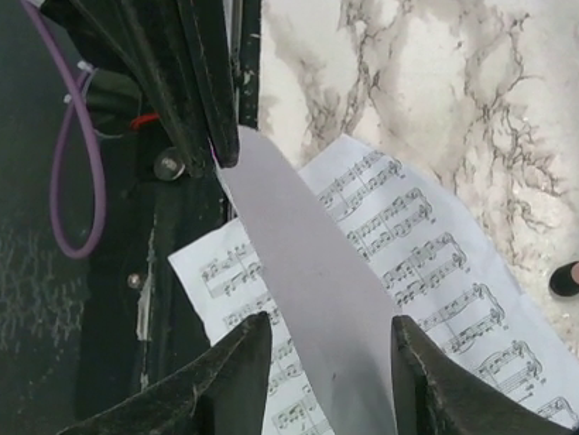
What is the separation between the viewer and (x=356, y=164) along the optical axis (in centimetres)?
42.5

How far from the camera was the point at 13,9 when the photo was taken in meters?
0.630

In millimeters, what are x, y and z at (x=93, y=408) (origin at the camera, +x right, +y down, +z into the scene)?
(-152, 150, 440)

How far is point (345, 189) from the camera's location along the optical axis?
422 mm

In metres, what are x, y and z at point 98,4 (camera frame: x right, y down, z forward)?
(-0.042, -0.047, 0.132)

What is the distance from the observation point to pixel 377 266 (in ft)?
1.288

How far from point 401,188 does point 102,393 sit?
0.924ft

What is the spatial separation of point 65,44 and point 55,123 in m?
0.087

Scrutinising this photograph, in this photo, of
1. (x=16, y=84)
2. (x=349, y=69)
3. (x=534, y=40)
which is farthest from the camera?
(x=16, y=84)

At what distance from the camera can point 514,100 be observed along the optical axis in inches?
15.55

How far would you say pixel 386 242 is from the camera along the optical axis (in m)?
0.396

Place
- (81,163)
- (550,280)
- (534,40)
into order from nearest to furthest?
(550,280) → (534,40) → (81,163)

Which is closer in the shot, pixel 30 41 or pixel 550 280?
pixel 550 280

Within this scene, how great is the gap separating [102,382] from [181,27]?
0.394 meters

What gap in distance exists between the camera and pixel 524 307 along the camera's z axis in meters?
0.344

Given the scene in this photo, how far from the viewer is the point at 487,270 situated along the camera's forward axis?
36.1 cm

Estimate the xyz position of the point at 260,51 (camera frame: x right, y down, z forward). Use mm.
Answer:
(-24, -143, 495)

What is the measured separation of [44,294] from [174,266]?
0.422 feet

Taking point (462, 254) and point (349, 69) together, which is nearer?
point (462, 254)

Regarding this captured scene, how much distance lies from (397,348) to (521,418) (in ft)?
0.152

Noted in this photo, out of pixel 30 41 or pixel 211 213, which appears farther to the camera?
pixel 30 41

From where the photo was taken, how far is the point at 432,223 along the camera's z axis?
38.7 cm

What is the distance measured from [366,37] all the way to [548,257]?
0.761 feet
